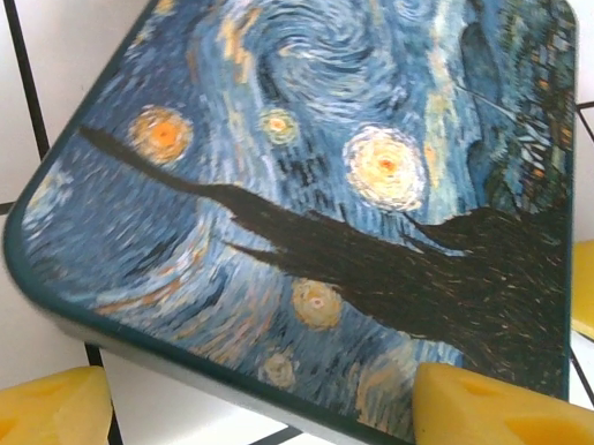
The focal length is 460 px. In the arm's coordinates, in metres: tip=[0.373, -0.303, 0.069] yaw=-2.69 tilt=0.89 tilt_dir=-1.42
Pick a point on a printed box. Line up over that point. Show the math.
Printed box: at (323, 174)
Spot straight below the gripper: (258, 388)
Gap right in the picture ≈ 0.013 m
Gap up in the picture ≈ 0.047 m
Picture right, in the arm's axes = (cos(yaw), sin(yaw)) = (cos(-2.69), sin(-2.69)) = (-0.900, -0.436)
Picture up, in the arm's axes = (-sin(yaw), cos(yaw)) = (0.436, -0.900)
Move = gap right × picture right + gap up × picture up = 0.013 × (-0.900, -0.436) + 0.047 × (0.436, -0.900) = (0.009, -0.048) m
Goal = tip + move = (0.373, -0.303) + (0.009, -0.048) = (0.382, -0.351) m
Distance to move = √(0.009² + (-0.048)²) = 0.049 m
Lined up already (within 0.02 m)? 0.049 ≥ 0.02, so no
